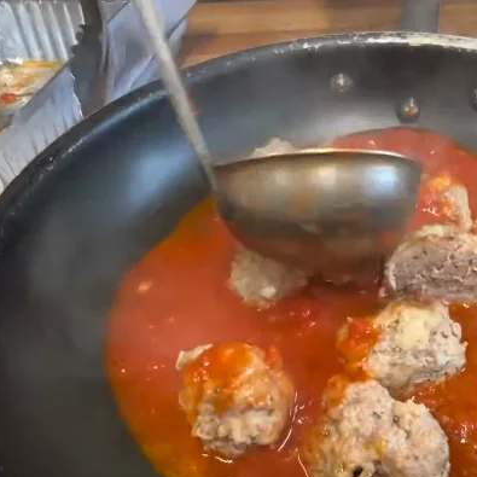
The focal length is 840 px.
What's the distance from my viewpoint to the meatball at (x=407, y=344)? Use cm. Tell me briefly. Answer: Along the camera's viewing axis, the meatball at (x=407, y=344) is 31.4 centimetres out.
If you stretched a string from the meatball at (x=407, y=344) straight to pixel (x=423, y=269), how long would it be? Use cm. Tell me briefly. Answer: The direct distance between the meatball at (x=407, y=344) and pixel (x=423, y=269) works out to 3.7 centimetres.
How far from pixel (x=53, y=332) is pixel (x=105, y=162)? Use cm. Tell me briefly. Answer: Taking depth into account, pixel (x=105, y=162) and pixel (x=53, y=332) are 8.1 centimetres apart.
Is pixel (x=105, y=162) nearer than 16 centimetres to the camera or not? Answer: no
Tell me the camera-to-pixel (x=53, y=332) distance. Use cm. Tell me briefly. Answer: From where the picture was taken, pixel (x=53, y=332) is about 31.6 centimetres away.
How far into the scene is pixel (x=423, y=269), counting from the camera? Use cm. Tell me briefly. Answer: Pixel (x=423, y=269) sits 33.7 centimetres from the camera.
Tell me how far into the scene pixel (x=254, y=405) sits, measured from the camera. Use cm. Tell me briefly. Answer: From where the picture was taken, pixel (x=254, y=405) is about 29.6 centimetres away.
